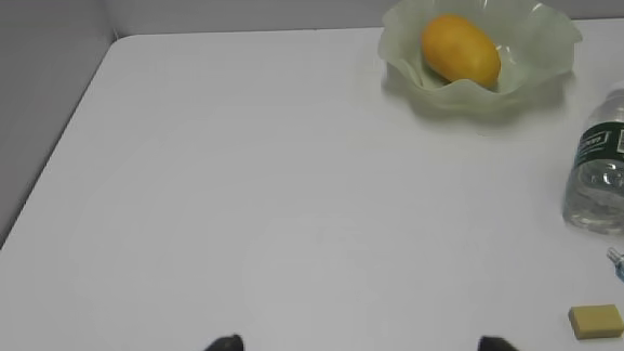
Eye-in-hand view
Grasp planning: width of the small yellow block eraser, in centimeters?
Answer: Just about 2 cm.
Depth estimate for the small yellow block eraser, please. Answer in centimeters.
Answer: It's roughly 38 cm from the lens.
